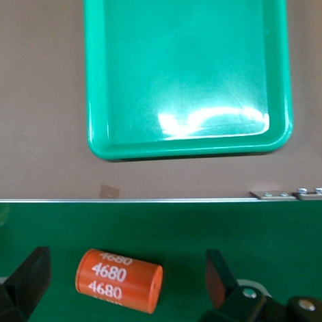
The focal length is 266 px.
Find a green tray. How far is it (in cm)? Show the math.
Pixel: (187, 148)
Opposite edges: (85, 77), (289, 71)
Size in the image = √((289 − 85)² + (77 − 71)²) = 204 px
Actual size ≈ 25.2 cm
Depth = focal length × actual size / size in the image = 266 × 25.2 / 204 = 32.9 cm
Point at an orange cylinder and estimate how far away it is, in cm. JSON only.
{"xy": [120, 279], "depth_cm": 25.8}
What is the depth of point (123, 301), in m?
0.258
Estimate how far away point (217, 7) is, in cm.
33.6
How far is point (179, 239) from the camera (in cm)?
27.6
